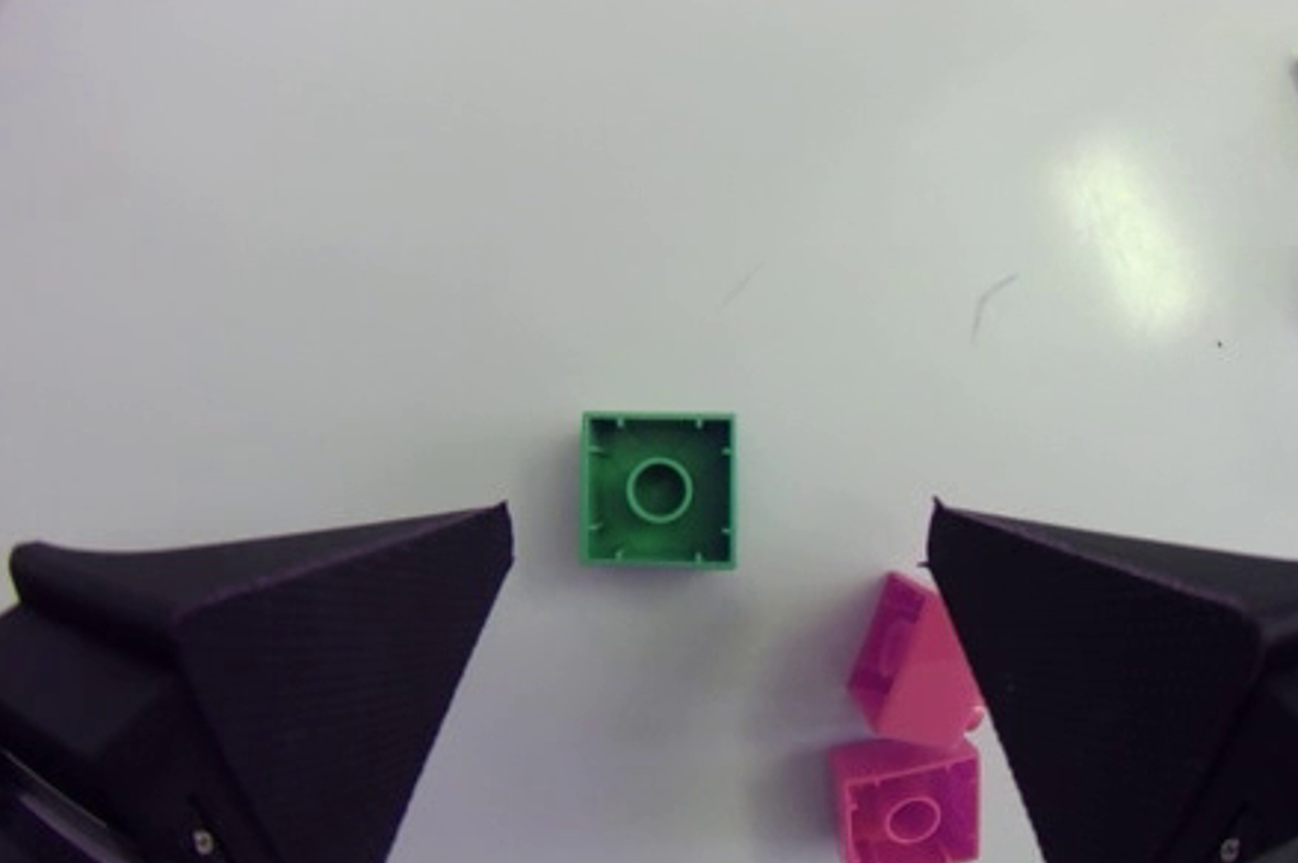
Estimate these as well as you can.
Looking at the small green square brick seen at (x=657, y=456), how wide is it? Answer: Approximately 31 mm.
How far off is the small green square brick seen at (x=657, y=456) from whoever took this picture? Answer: 139 mm or so.
